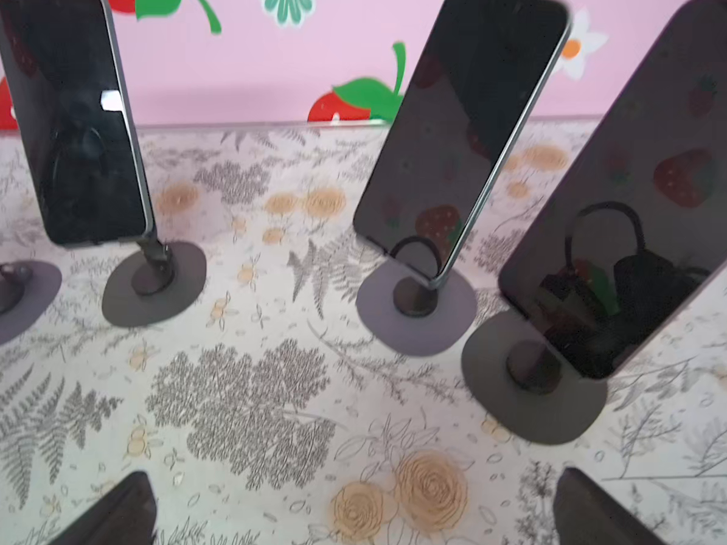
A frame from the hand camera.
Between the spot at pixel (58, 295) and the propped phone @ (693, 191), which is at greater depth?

spot at pixel (58, 295)

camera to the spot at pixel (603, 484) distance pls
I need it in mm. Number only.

225

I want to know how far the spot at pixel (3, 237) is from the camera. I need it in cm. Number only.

37.9

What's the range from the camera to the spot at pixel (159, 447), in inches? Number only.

9.9

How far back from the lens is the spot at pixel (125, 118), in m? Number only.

0.256

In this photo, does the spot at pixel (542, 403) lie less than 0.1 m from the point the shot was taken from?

nope

